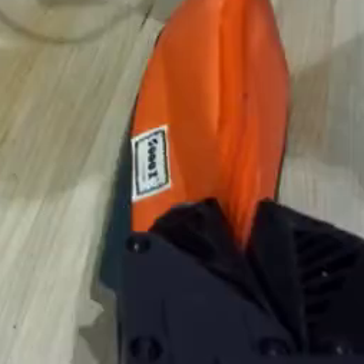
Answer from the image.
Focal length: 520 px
**Question:** I want to know how far the spot at (42, 238) is from the camera.
**Answer:** 0.273 m

**Question:** In terms of distance to the camera, which is greater: the spot at (166, 323) or the spot at (106, 38)?
**Answer:** the spot at (106, 38)

**Question:** Tell me the distance from the viewpoint to the spot at (62, 275).
**Answer:** 0.265 m

**Question:** How far is the spot at (42, 238) to the spot at (249, 291)?
**Answer:** 0.151 m

**Question:** what's the real distance the spot at (166, 323) to the spot at (198, 218)
**Answer:** 0.051 m

